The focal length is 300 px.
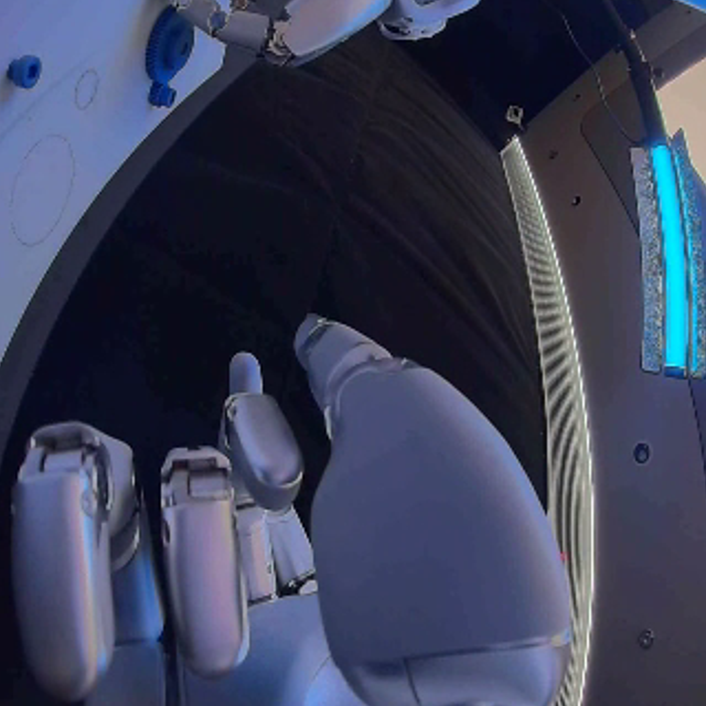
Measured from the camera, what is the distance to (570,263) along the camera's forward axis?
6.350 feet

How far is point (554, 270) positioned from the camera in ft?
6.786

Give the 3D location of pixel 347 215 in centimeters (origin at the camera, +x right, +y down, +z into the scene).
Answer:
(-1.4, -37.1, 97.8)

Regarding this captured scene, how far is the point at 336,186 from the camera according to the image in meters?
0.988

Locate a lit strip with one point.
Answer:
(674, 257)

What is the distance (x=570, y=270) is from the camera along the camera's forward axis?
192.3cm

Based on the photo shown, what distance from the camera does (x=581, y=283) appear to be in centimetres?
180.2

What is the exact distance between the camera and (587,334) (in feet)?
5.491

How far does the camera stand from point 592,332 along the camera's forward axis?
64.60 inches

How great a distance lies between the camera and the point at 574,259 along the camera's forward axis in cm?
189.4
